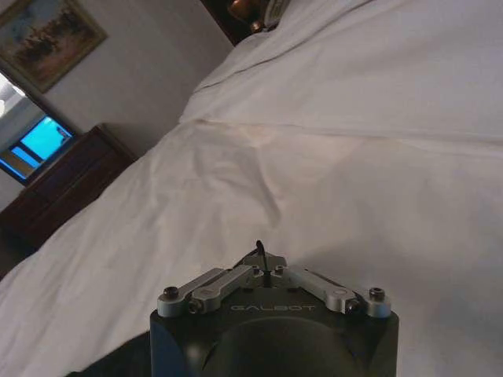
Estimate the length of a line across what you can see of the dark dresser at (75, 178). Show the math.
Actual size ≈ 117.3 cm
Opposite edges: (15, 236), (116, 140)
Size in the image = √((116 − 15)² + (236 − 140)²) = 139 px
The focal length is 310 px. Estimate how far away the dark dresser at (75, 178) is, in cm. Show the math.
Depth = focal length × actual size / size in the image = 310 × 117.3 / 139 = 261.6 cm
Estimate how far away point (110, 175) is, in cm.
270.0
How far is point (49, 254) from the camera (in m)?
1.010
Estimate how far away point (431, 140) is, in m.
0.247
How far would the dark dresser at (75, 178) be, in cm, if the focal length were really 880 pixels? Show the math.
Depth = focal length × actual size / size in the image = 880 × 117.3 / 139 = 742.6 cm
